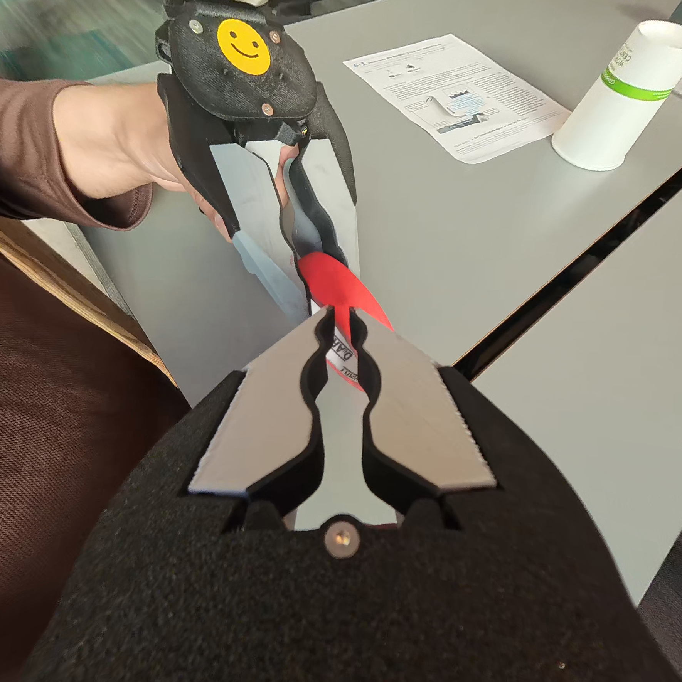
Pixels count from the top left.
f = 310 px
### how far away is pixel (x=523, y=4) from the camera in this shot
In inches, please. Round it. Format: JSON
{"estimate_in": 24}

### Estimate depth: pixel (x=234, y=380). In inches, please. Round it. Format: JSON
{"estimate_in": 4}

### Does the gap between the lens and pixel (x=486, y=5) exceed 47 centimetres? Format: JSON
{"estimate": true}

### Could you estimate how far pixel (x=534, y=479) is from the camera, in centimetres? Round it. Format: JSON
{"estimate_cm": 6}

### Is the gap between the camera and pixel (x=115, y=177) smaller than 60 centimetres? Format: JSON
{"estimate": true}

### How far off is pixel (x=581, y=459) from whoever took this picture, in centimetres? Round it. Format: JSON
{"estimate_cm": 22}

